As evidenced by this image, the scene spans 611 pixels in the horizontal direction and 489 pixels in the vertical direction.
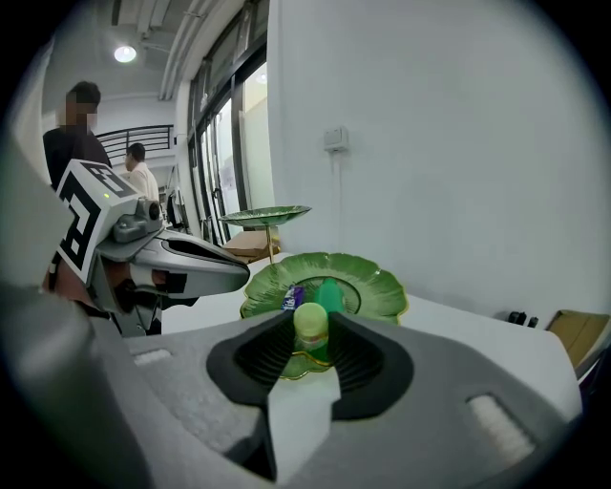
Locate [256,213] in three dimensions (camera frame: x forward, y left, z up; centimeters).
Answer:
(31.5, 11.7, 6.4)

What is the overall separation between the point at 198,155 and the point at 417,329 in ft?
11.769

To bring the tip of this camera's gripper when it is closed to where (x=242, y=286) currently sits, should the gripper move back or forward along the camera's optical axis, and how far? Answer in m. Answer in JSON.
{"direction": "forward", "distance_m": 0.029}

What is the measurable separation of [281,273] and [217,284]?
0.403 ft

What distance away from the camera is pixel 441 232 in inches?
14.11

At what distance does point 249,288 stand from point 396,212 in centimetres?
48.4

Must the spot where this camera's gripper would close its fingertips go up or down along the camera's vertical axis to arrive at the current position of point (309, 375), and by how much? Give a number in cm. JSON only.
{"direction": "down", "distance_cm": 18.9}

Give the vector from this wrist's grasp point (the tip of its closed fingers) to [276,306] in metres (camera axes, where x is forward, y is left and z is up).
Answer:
(0.065, 0.032, -0.029)

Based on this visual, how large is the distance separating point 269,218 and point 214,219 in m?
2.790

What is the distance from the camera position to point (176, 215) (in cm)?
271.5

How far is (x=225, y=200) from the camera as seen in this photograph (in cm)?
189.4

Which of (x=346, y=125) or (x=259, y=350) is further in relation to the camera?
(x=346, y=125)

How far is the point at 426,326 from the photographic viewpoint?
0.842 ft

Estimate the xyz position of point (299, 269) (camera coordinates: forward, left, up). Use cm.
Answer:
(24.7, 1.4, -4.9)

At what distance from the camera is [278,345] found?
8.2 centimetres

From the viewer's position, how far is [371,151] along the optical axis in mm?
424

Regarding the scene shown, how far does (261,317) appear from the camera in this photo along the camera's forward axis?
90 millimetres

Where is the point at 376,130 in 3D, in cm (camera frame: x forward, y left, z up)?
(38.8, -23.3, 37.5)

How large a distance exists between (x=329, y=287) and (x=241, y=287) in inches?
3.71

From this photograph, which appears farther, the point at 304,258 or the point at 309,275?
the point at 304,258

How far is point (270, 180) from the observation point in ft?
3.997

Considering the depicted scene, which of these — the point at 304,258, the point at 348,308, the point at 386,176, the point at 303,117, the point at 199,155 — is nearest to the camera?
the point at 348,308

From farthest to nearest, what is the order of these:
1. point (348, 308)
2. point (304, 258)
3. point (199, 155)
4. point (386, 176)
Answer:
point (199, 155) > point (386, 176) > point (304, 258) > point (348, 308)

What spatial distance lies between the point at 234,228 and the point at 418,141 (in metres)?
2.188

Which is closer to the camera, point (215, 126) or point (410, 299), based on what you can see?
point (410, 299)

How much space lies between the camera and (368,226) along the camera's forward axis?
515mm

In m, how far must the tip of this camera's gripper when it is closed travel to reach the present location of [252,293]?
0.094
